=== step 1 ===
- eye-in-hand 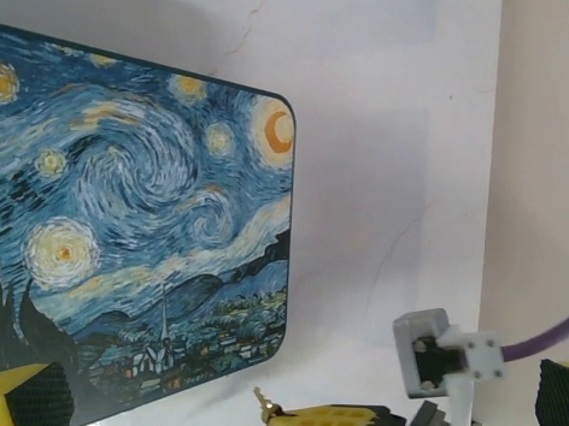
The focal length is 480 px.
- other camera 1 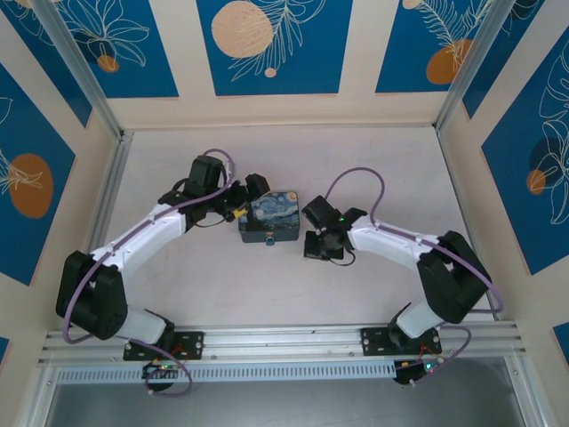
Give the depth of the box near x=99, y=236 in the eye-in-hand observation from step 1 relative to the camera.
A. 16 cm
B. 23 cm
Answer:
A.
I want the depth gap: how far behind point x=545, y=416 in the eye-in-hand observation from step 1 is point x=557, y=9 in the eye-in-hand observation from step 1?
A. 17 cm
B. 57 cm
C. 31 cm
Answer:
B.
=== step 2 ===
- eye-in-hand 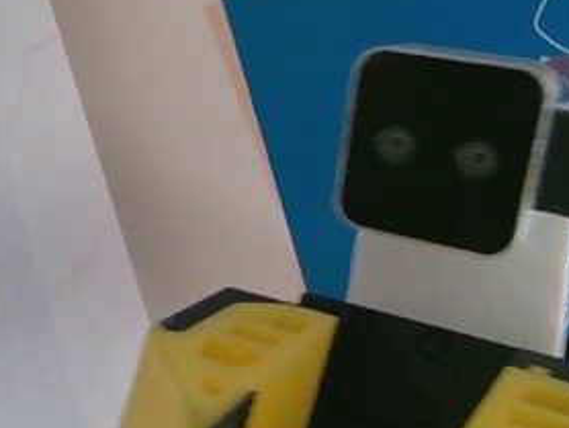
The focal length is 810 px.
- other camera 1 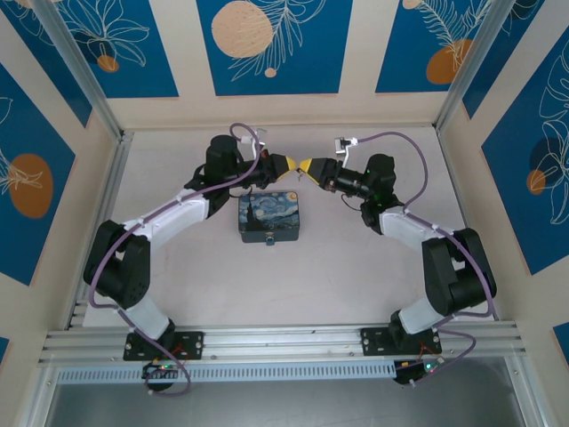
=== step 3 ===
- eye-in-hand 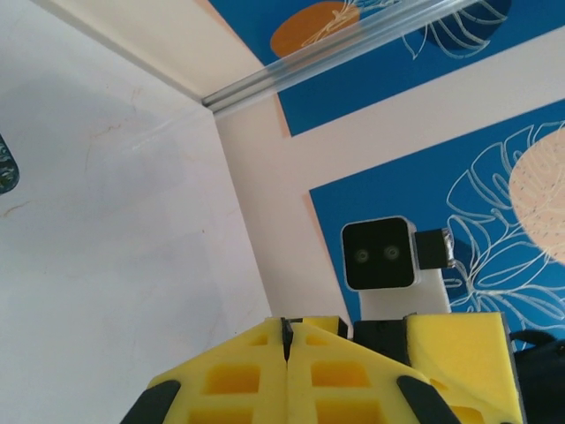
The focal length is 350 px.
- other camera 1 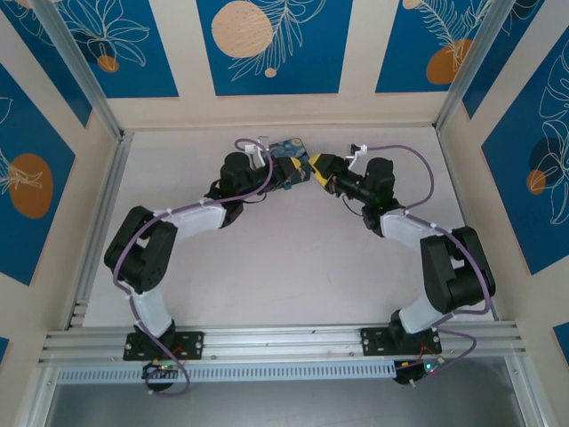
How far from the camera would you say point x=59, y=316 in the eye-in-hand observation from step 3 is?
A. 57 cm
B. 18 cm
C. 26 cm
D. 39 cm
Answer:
C.
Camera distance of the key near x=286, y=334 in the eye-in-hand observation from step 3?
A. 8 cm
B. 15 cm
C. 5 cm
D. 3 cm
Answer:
A.
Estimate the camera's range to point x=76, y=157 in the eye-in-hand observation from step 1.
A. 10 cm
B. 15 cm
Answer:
B.
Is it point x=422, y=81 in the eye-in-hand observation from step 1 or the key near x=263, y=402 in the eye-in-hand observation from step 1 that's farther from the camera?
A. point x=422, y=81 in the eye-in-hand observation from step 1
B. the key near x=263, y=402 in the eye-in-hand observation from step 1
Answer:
A.
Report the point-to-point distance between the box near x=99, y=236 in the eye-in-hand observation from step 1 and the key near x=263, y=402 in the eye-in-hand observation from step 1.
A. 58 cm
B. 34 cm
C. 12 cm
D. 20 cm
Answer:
D.
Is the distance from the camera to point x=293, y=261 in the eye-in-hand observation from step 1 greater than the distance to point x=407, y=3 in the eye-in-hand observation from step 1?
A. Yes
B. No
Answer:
B.
